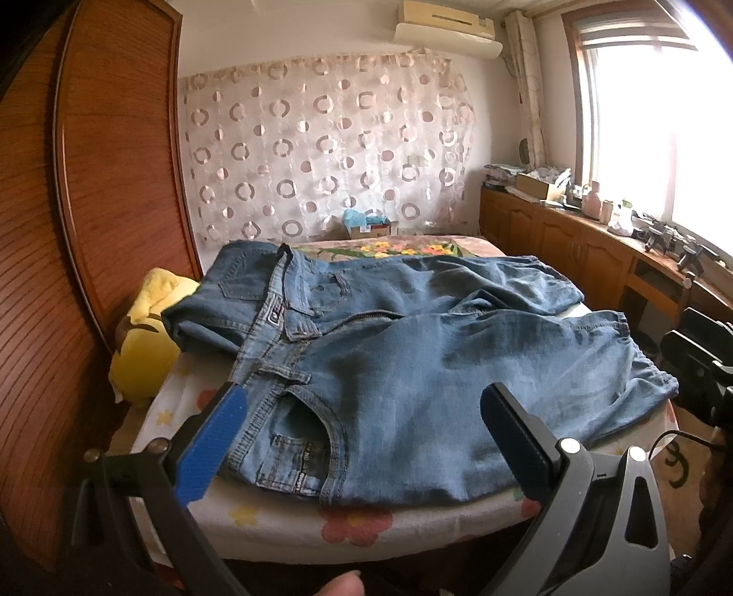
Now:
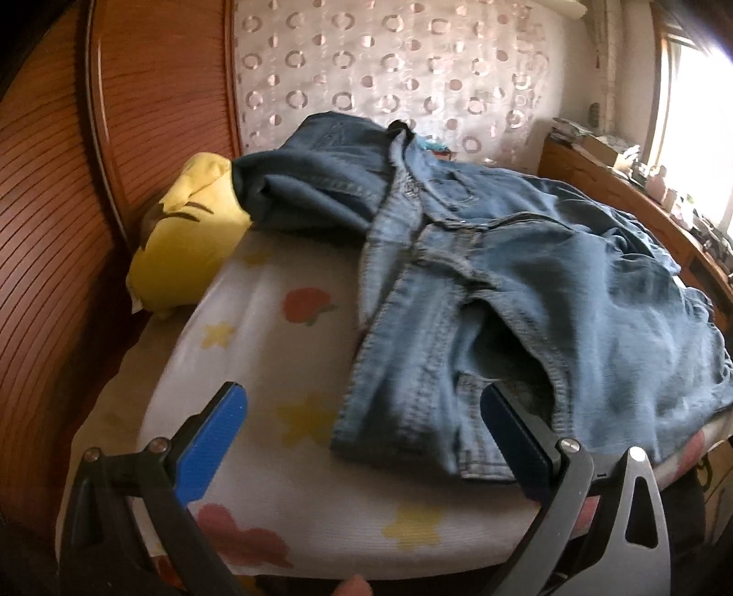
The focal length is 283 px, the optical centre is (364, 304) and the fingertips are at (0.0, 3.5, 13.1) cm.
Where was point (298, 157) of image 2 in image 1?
[198, 306]
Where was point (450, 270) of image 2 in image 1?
[276, 375]
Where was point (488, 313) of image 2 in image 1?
[297, 399]
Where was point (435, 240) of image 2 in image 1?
[277, 353]
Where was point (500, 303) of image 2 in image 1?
[301, 393]
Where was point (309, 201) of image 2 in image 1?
[205, 338]
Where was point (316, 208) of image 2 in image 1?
[209, 341]
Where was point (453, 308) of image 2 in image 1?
[271, 399]
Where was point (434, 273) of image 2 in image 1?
[266, 378]
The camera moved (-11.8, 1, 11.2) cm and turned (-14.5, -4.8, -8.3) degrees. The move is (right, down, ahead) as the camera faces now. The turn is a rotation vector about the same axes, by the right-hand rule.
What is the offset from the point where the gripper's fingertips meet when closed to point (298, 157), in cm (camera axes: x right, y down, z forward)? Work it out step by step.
Match in image 1: (198, 306)
Lens distortion: too large to triangulate
Depth by eye ≈ 18.7 cm
Right of the camera ≈ -4.9 cm
Down from the camera ≈ -11.0 cm
Offset = (right, down, depth) - fingertips = (-4.9, -11.0, 18.7) - (0.0, 3.5, 13.1) = (-4.9, -14.5, 5.6) cm
Is that point where the fingertips would close? no
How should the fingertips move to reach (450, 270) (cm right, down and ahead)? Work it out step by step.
Match in image 1: (276, 375)
Lens distortion: too large to triangulate
Depth by eye ≈ 16.2 cm
Right of the camera ≈ 5.1 cm
Down from the camera ≈ -2.0 cm
Offset = (right, down, depth) - fingertips = (5.1, -2.0, 16.2) - (0.0, 3.5, 13.1) = (5.1, -5.5, 3.1) cm
Is that point where the fingertips would close? no
